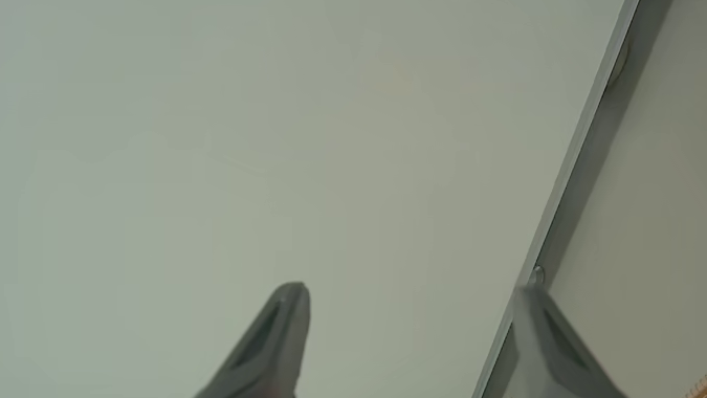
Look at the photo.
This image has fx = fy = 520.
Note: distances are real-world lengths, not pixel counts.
The direct distance between the spot at (x=62, y=101) and the spot at (x=122, y=183) works out to 11.8cm.
From where the picture was taken, the spot at (x=62, y=101) is about 65.2cm away.
The distance between the lens and the spot at (x=340, y=103) is 68.6cm.
